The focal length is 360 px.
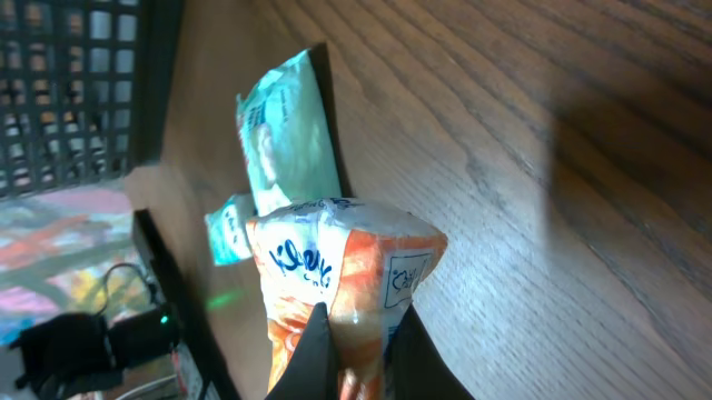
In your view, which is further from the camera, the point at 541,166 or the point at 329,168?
the point at 329,168

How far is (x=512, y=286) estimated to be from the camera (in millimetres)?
167

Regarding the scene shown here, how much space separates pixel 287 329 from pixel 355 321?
3.7cm

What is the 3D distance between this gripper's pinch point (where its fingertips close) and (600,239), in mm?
107

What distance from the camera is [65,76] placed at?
344mm

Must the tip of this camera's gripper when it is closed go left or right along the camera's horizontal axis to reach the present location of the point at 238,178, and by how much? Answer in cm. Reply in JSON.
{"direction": "left", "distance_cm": 10.8}

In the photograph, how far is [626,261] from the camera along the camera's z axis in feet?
0.44

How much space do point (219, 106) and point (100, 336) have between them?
1.031 feet

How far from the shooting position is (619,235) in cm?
13.4

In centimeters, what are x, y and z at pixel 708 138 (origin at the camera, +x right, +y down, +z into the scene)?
(11.3, -1.9, 11.4)

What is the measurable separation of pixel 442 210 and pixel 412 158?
33mm

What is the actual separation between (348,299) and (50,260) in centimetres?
124.3

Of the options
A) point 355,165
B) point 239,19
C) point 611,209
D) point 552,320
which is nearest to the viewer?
point 611,209

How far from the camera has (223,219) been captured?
304 mm

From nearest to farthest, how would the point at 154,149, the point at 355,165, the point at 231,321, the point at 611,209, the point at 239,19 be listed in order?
the point at 611,209 < the point at 355,165 < the point at 239,19 < the point at 231,321 < the point at 154,149

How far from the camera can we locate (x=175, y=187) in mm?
472

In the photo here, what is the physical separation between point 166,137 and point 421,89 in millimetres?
397

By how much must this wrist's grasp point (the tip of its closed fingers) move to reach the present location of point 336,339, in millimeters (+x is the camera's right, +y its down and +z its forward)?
(-3, -6, -20)

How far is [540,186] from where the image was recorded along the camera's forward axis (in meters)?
0.15

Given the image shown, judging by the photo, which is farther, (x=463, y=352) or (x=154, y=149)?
(x=154, y=149)

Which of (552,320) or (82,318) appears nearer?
(552,320)

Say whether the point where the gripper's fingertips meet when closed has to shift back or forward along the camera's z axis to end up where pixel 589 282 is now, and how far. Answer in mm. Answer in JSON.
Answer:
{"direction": "forward", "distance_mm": 49}

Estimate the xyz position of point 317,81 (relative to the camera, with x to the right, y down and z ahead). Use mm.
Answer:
(-24, -78, 242)

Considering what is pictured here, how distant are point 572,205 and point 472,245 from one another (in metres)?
0.05

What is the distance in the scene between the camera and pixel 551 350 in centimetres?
15.8

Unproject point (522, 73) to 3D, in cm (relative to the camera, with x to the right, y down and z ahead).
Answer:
(7.1, -5.2, 15.0)

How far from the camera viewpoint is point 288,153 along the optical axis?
223 millimetres
